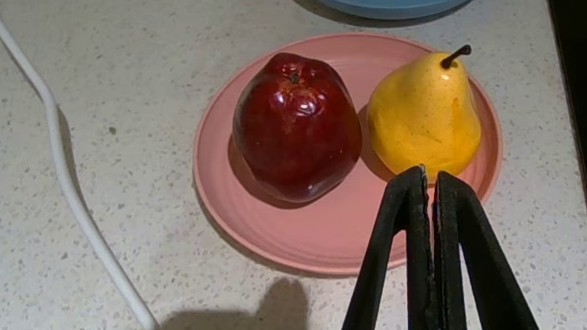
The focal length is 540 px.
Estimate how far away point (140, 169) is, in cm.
33.0
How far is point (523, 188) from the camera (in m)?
0.332
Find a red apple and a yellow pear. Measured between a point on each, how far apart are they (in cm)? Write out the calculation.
Red apple: at (296, 129), depth ≈ 26.2 cm
Yellow pear: at (422, 111), depth ≈ 27.6 cm
Difference in the image plane ≈ 6.4 cm
Depth difference = 27.6 - 26.2 = 1.4 cm
Straight-line distance = √(difference in the image plane² + depth difference²) = √(6.4² + 1.4²) = 6.6 cm
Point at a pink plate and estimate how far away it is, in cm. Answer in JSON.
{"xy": [311, 236], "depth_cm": 30.1}
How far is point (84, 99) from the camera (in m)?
0.360
